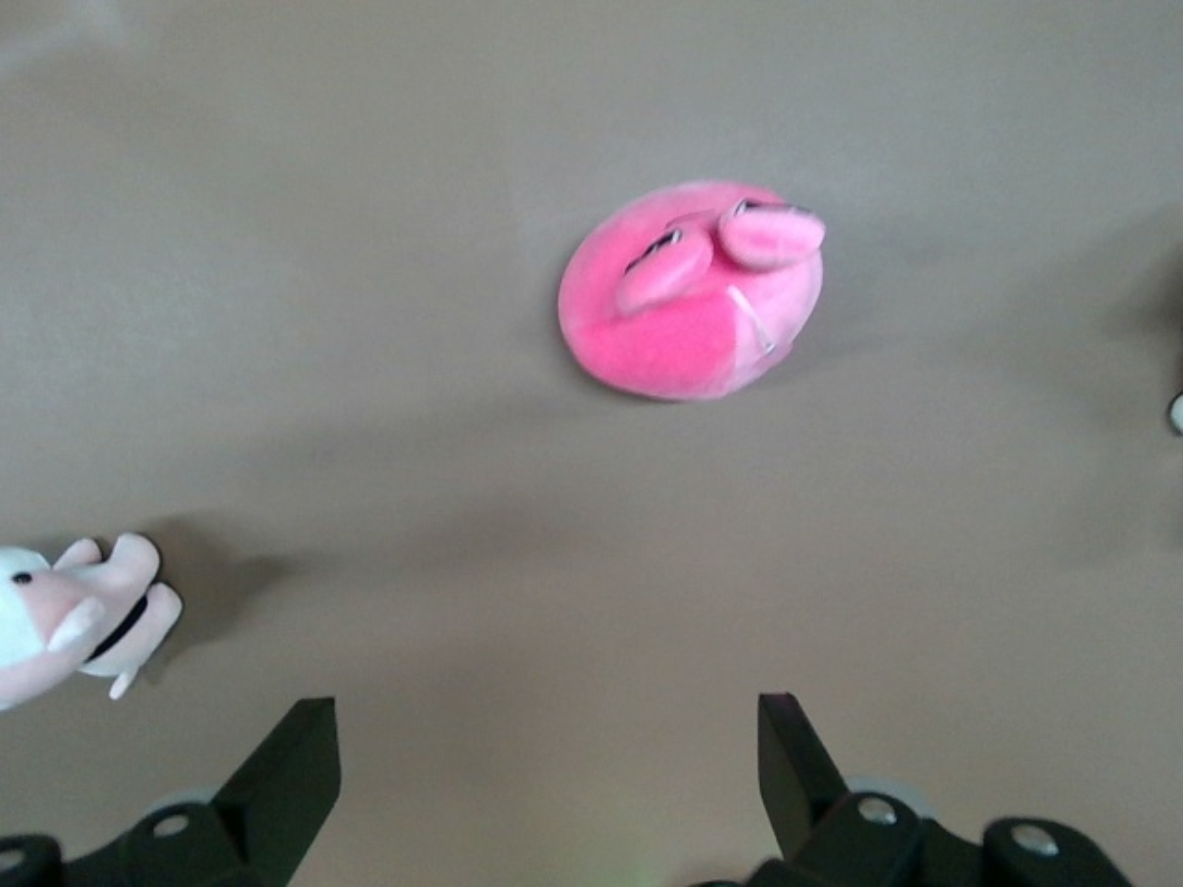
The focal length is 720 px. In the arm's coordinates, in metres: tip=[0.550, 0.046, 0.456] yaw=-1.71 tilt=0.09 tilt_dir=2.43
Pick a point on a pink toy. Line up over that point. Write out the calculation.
Pink toy: at (688, 294)
Going straight down, the gripper lands at: (603, 415)
Error right in the picture: about 0.059 m
Error up in the picture: about 0.097 m
Picture right, in the arm's axes = (cos(yaw), sin(yaw)) = (cos(-1.71), sin(-1.71)) = (-0.139, -0.990)
Picture up, in the arm's axes = (-sin(yaw), cos(yaw)) = (0.990, -0.139)
Move = error right * picture right + error up * picture up = 0.059 * (-0.139, -0.990) + 0.097 * (0.990, -0.139) = (0.088, -0.072) m
New position = tip + move = (0.550, 0.046) + (0.088, -0.072) = (0.638, -0.026) m
Length of the move = sqrt(0.088^2 + (-0.072)^2) = 0.114 m
Lined up to begin with (within 0.02 m)? 0.114 >= 0.02, so no
